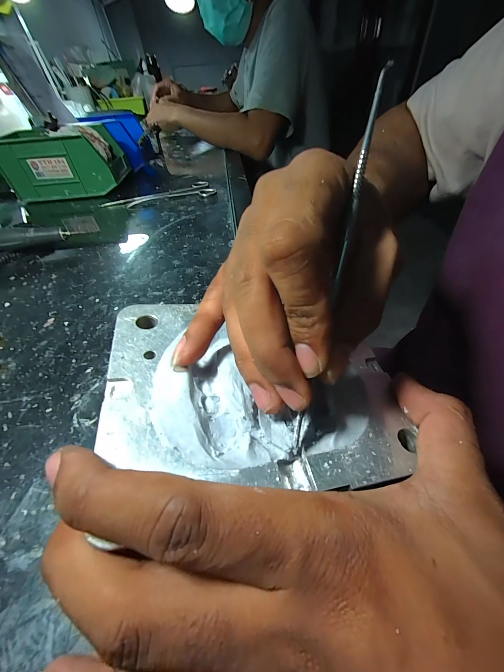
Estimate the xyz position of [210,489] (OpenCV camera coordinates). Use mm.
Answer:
(-12, 44, 79)

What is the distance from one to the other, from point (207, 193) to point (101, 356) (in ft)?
1.065

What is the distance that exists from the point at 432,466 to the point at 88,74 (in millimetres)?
1677

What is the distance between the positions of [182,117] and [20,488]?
32.06 inches

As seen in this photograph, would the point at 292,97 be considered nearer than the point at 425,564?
No

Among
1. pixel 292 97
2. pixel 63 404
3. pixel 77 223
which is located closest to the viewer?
pixel 63 404

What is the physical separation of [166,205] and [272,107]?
41.2 centimetres

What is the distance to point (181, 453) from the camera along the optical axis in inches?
3.93

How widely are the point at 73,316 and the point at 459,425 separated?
10.87 inches

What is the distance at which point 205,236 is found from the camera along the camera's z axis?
32.6 cm

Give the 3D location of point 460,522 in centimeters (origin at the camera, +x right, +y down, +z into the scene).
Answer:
(6.3, 5.7, 8.2)

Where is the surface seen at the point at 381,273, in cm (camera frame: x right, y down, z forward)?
(5.4, -2.6, 11.1)

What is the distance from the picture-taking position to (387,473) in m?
0.108

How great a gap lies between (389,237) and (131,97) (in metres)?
1.607

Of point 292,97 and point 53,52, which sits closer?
point 292,97

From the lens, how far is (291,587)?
0.070 meters

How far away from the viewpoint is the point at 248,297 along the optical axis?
98mm

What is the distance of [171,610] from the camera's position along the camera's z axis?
70 mm

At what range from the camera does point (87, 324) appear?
0.229 meters

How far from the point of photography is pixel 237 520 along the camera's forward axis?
73 millimetres

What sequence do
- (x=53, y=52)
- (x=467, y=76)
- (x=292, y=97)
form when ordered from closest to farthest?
(x=467, y=76) < (x=292, y=97) < (x=53, y=52)

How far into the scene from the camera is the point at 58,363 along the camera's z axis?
202mm

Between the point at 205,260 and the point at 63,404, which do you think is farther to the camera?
the point at 205,260
